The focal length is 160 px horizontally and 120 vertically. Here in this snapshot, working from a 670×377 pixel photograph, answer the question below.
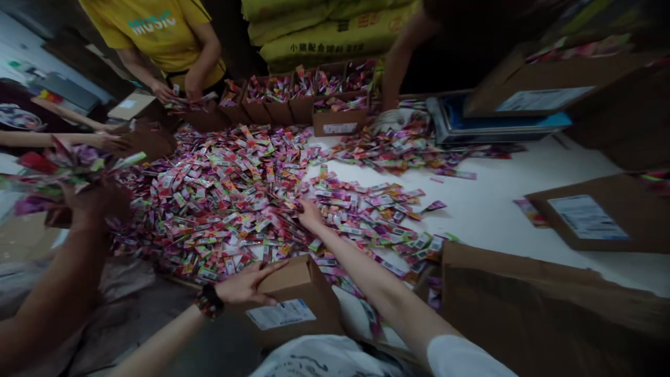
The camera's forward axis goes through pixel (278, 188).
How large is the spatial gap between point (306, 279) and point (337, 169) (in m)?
0.53

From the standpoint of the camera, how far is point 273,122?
82.8 cm

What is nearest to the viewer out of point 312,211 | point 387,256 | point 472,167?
point 312,211

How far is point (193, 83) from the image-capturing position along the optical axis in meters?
0.72

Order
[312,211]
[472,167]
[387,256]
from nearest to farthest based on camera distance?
[312,211] → [387,256] → [472,167]

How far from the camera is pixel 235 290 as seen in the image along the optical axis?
32.0 cm

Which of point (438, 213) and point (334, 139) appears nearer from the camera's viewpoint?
point (438, 213)

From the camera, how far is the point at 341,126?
67.8cm

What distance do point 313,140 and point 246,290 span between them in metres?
0.76

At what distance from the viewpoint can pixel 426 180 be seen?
0.59 m

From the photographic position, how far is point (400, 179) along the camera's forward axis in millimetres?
612

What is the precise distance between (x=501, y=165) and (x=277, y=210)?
842 mm

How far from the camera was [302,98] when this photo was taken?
651 mm

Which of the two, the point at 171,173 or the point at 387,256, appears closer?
the point at 387,256

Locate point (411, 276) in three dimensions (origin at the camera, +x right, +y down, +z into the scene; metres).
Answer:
(0.389, 0.342, 0.479)

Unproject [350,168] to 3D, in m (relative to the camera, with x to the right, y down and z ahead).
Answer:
(0.292, -0.110, 0.673)

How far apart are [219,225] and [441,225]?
30.48 inches

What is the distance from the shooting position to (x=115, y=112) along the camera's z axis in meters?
0.91

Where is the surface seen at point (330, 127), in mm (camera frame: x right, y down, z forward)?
(220, -343, 694)

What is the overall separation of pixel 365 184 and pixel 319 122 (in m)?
0.38

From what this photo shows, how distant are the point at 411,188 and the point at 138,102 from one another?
1.43 m

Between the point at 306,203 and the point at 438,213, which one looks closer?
the point at 306,203

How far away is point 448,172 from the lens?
591 mm
